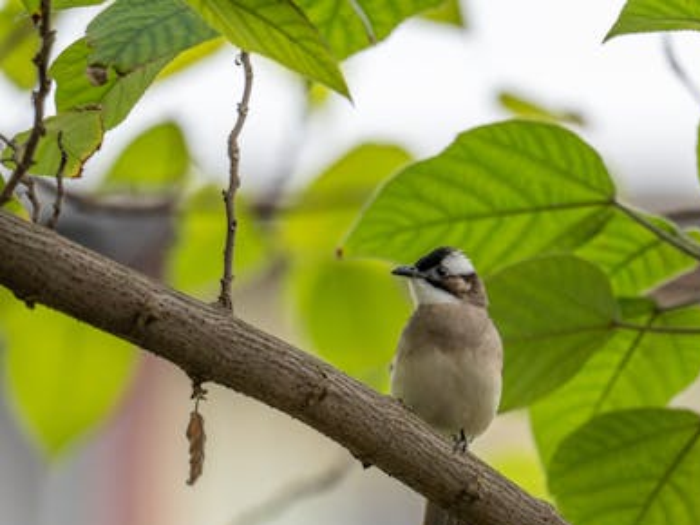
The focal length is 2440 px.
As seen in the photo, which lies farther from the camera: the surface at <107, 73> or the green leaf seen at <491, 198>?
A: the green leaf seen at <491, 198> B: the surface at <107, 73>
A
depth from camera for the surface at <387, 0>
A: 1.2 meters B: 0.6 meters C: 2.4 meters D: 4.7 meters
A
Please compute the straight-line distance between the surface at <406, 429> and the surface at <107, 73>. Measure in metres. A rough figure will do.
0.2 meters
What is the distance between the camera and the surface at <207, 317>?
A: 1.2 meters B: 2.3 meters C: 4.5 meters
A
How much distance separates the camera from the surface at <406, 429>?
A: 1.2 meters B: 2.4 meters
A
